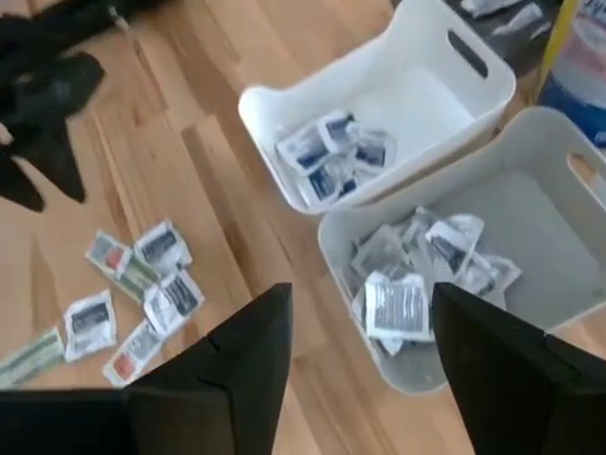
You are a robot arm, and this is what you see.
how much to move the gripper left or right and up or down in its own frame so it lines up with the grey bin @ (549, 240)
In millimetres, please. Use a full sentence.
In gripper coordinates, pointing the fingers straight at the grey bin @ (549, 240) calls for a shift of 168 millimetres to the right and 71 millimetres down.
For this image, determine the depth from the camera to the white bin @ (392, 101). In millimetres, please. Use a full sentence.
The estimated depth of the white bin @ (392, 101) from the camera is 406 millimetres.
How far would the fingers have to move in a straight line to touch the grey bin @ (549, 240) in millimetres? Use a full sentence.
Measured from the fingertips, the grey bin @ (549, 240) is 278 millimetres away.
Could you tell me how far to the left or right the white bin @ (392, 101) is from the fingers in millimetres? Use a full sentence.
The TCP must translate sideways to align with the white bin @ (392, 101), by 52 millimetres to the right.
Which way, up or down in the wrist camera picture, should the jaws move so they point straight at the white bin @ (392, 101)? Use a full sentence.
Seen from the hand camera, aiming at the white bin @ (392, 101) calls for a shift up.
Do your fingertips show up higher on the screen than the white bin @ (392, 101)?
No.
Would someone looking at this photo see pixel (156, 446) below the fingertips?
Yes.
